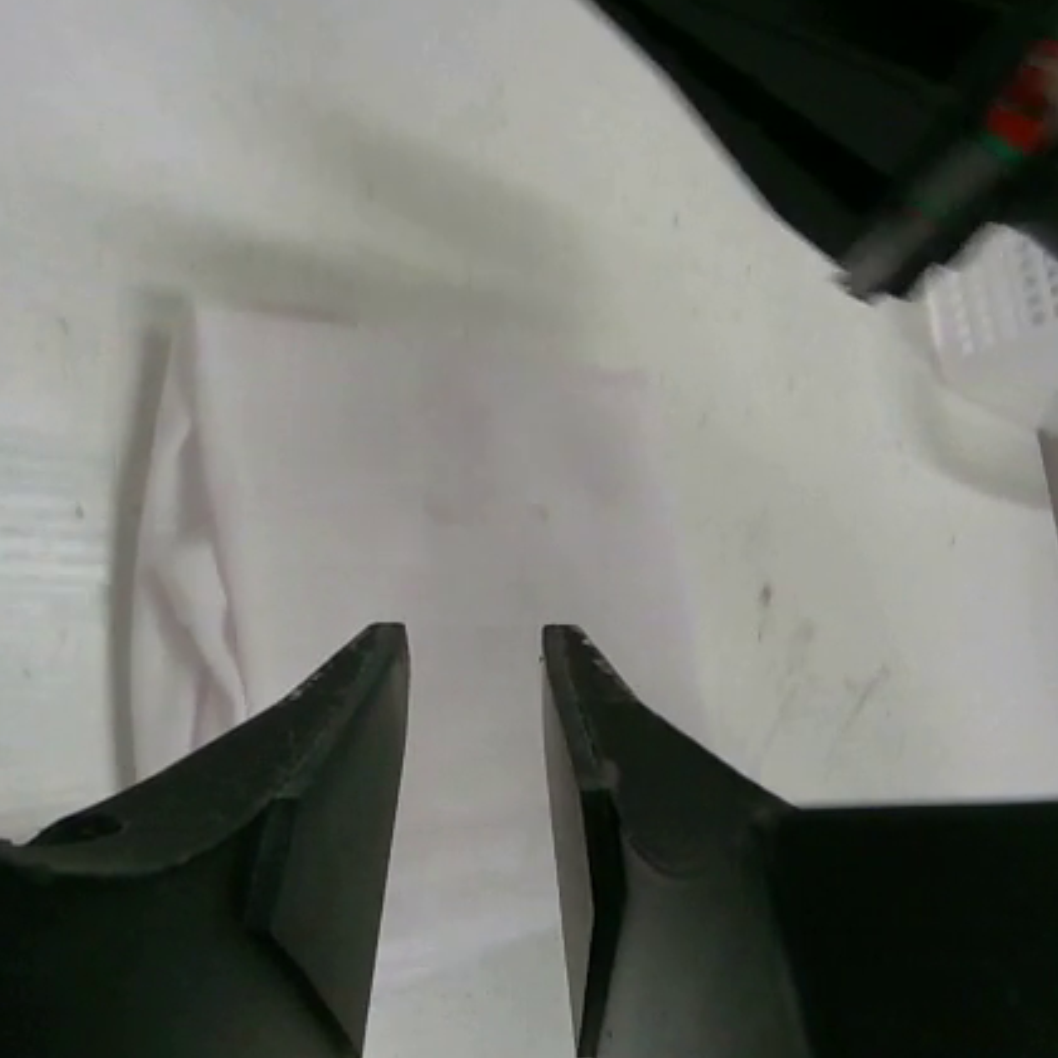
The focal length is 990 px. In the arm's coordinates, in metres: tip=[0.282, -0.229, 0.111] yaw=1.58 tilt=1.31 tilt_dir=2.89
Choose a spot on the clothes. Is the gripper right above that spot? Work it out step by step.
Clothes: pixel (447, 487)
Spot straight below the gripper: (167, 717)
Error right in the picture ≈ 0.077 m
Error up in the picture ≈ 0.074 m
Picture right, in the arm's axes = (cos(yaw), sin(yaw)) = (cos(1.58), sin(1.58)) = (-0.009, 1.000)
Picture up, in the arm's axes = (-sin(yaw), cos(yaw)) = (-1.000, -0.009)
Move = error right · picture right + error up · picture up = 0.077 · (-0.009, 1.000) + 0.074 · (-1.000, -0.009) = (-0.075, 0.076) m
Goal = tip + move = (0.282, -0.229) + (-0.075, 0.076) = (0.207, -0.153) m
Length of the move = √((-0.075)² + 0.076²) = 0.107 m
Lined up (within 0.02 m)? 0.107 ≥ 0.02, so no
